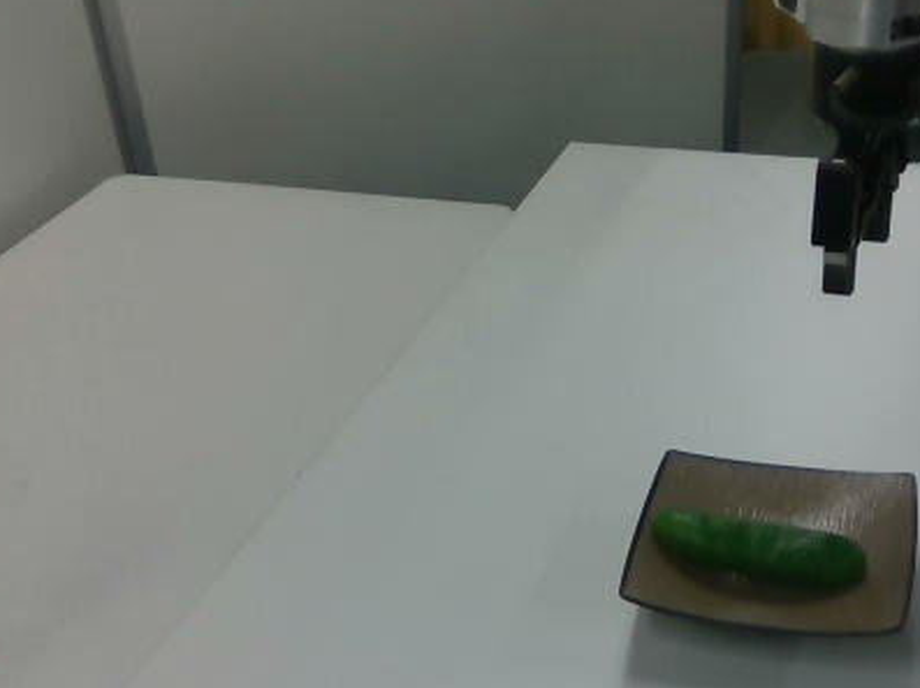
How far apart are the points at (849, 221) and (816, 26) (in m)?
0.13
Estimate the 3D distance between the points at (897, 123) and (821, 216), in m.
0.08
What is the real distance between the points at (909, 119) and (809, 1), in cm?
10.3
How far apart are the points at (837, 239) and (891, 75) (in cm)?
10.9
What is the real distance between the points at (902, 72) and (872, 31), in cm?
4.0
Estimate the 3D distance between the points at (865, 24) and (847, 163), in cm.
8.8
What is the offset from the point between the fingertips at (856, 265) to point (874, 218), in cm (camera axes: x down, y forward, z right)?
-3.8, 2.0, 1.9
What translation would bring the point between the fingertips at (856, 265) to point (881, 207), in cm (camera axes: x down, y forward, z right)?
-4.5, 1.2, 2.2
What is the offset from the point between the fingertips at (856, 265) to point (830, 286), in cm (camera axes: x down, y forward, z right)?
2.3, -4.4, -2.9
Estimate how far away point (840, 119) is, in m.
0.95
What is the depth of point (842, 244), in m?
0.95
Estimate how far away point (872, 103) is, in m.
0.93
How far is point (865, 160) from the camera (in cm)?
95.4
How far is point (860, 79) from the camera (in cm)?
92.6
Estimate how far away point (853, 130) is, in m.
0.94
